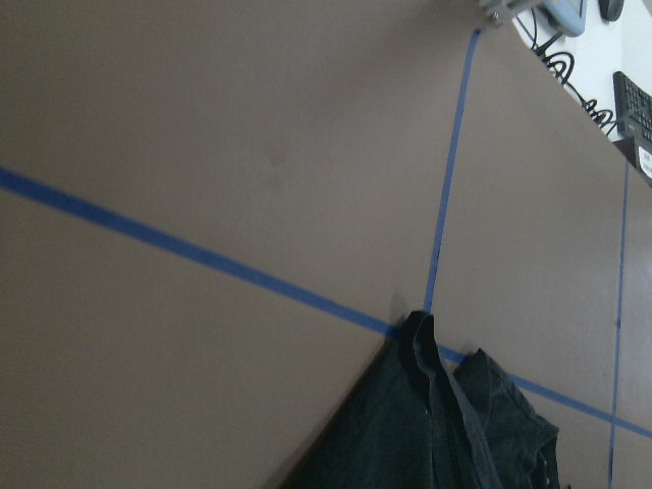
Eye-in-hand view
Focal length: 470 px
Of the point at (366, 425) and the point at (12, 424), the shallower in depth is the point at (12, 424).
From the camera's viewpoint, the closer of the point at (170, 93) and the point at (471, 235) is the point at (170, 93).
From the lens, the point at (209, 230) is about 29.3 centimeters away.
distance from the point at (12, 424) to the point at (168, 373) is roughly 7.5 centimeters
